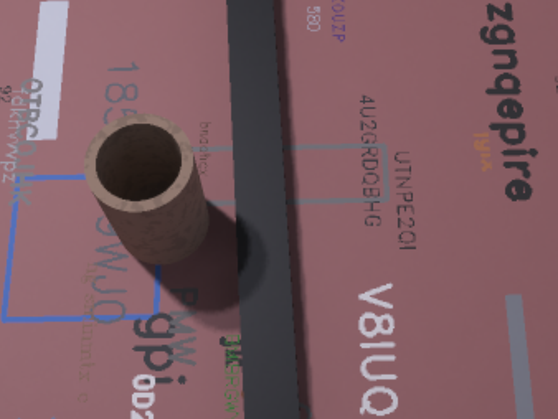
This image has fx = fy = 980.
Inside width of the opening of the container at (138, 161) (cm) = 2.8
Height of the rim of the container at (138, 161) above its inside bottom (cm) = 4.6
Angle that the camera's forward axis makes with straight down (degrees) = 23
